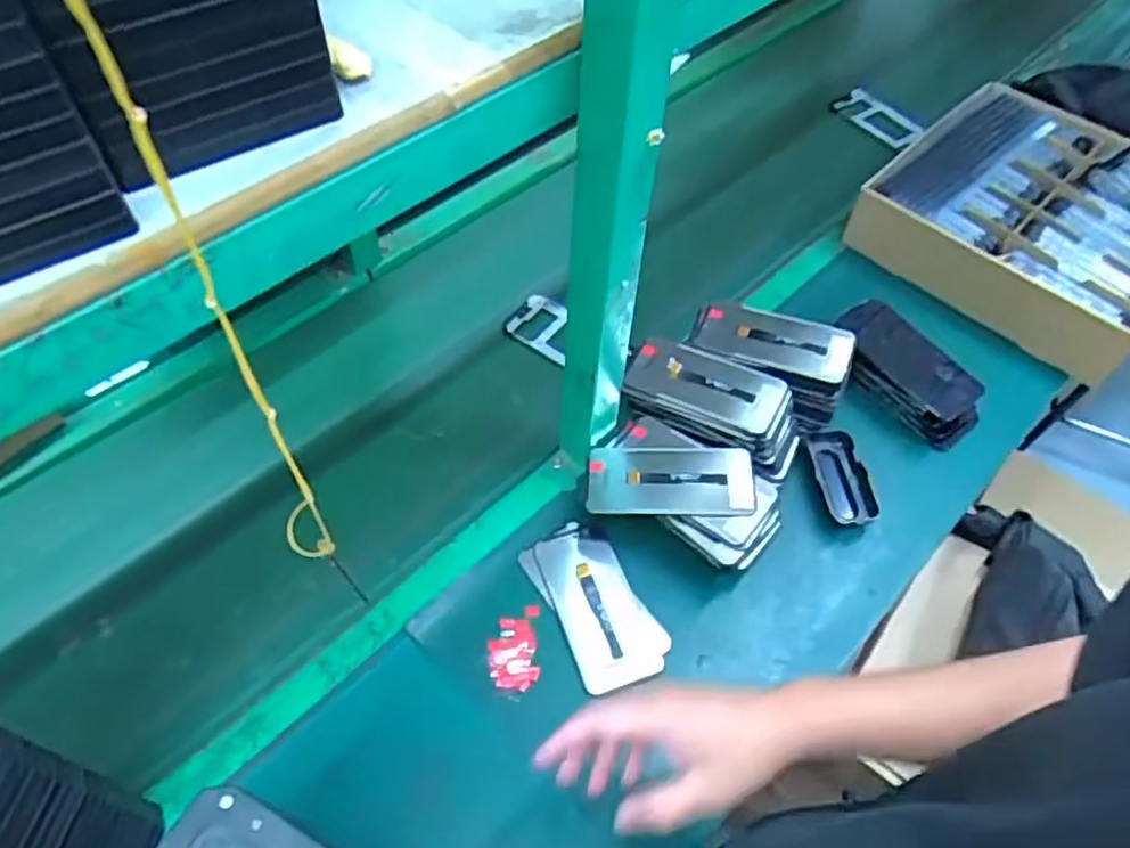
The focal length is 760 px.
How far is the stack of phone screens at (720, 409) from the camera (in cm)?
79.0
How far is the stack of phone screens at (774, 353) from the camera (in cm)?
82.1
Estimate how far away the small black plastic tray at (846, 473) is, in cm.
79.4
